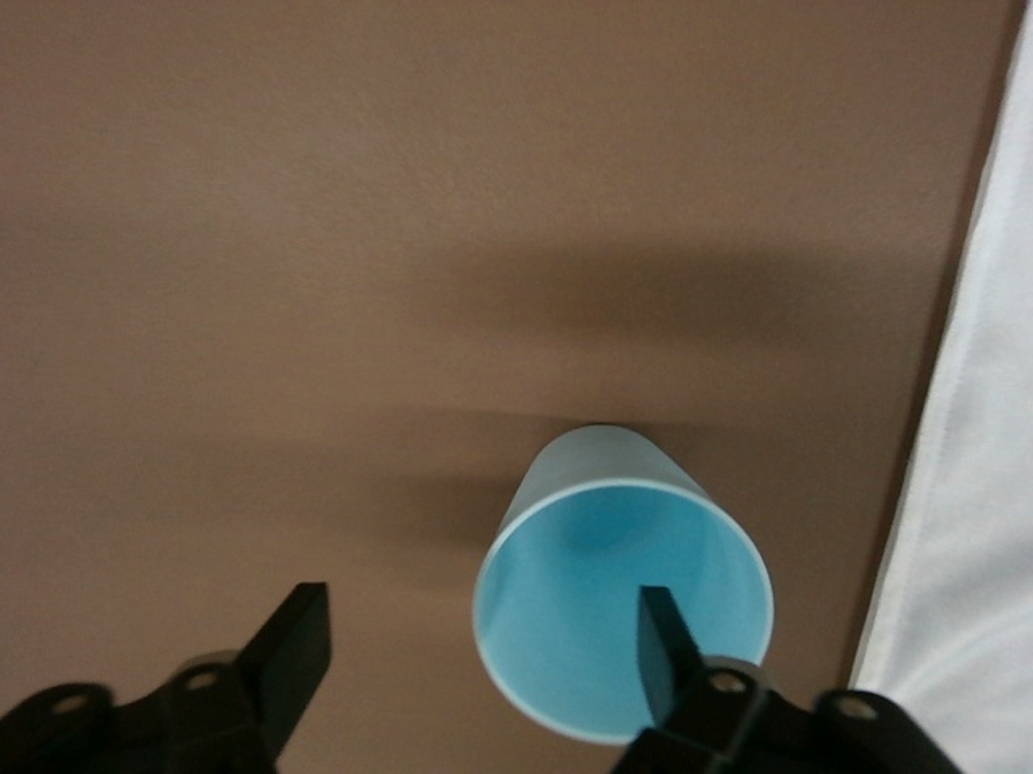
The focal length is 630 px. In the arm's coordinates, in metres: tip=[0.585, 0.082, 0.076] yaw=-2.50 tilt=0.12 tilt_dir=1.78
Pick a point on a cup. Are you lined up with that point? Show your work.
Cup: pixel (604, 523)
Going straight down, the gripper lands at: (482, 630)
Offset right in the picture ≈ 0.038 m
Offset up in the picture ≈ -0.004 m
Picture right, in the arm's axes = (cos(yaw), sin(yaw)) = (cos(-2.50), sin(-2.50)) = (-0.801, -0.598)
Picture up, in the arm's axes = (-sin(yaw), cos(yaw)) = (0.598, -0.801)
Move = offset right · picture right + offset up · picture up = 0.038 · (-0.801, -0.598) + (-0.004) · (0.598, -0.801) = (-0.033, -0.020) m
Goal = tip + move = (0.585, 0.082) + (-0.033, -0.020) = (0.552, 0.062) m
Length of the move = √((-0.033)² + (-0.020)²) = 0.039 m
Lined up (within 0.02 m)? 0.039 ≥ 0.02, so no
